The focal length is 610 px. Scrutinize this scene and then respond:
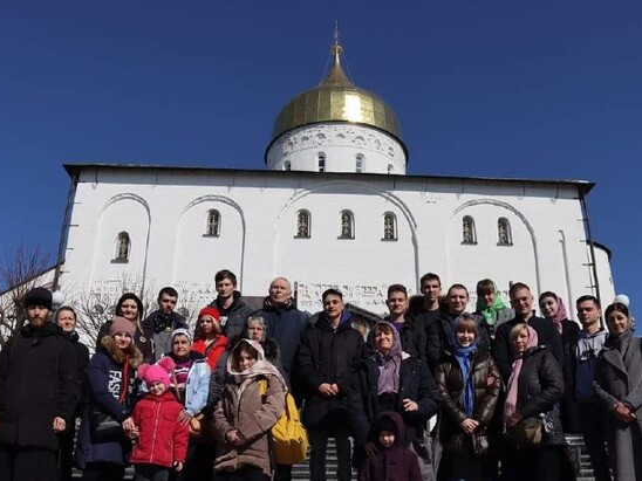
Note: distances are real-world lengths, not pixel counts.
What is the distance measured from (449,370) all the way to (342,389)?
0.99 m

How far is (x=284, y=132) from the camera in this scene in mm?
33816

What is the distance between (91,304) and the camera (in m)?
24.8

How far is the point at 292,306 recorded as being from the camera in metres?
6.62

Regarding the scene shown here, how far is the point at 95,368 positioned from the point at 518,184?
83.3 ft

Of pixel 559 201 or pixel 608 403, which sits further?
pixel 559 201

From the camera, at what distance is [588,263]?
26538 millimetres

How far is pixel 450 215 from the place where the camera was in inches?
1081

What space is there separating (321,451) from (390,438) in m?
0.77

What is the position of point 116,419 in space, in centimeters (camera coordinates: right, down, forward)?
(-172, 151, 522)

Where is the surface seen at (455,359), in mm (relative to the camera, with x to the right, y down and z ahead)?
(1223, 1088, 5563)

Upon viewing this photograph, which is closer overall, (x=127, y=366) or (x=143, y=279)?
(x=127, y=366)

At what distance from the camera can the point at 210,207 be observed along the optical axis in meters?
27.4

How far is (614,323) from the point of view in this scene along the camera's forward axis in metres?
5.59

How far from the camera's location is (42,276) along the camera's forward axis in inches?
1004

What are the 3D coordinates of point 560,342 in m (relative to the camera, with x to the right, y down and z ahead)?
(2.59, 1.10, 6.56)

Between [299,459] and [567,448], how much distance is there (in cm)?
224

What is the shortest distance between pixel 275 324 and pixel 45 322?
2.17m

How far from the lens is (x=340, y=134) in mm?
32671

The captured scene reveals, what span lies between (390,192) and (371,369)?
22.7 m

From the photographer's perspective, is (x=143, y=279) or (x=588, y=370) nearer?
(x=588, y=370)

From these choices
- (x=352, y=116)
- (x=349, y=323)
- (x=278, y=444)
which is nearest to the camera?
(x=278, y=444)

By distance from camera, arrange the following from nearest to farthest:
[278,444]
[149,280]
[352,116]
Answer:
[278,444]
[149,280]
[352,116]
